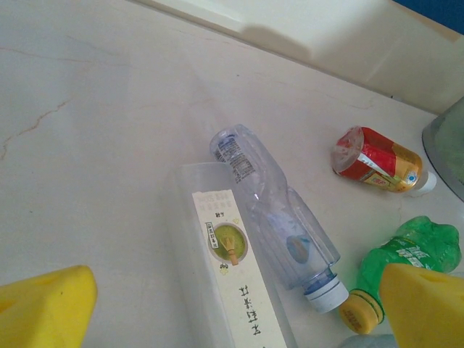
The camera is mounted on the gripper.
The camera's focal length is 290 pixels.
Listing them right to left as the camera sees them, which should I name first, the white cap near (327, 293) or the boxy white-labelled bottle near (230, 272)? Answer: the white cap
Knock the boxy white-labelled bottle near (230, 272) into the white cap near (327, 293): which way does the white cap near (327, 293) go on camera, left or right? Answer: right
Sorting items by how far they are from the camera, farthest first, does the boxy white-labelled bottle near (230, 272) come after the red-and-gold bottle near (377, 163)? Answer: yes
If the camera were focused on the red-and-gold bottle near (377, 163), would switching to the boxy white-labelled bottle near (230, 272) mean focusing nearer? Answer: yes
